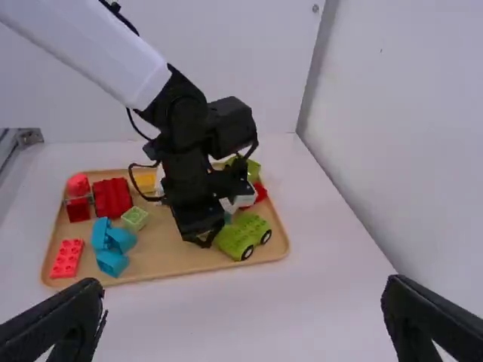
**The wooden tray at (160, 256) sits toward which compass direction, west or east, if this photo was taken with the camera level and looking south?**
East.

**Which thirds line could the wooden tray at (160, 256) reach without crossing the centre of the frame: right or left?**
Left.

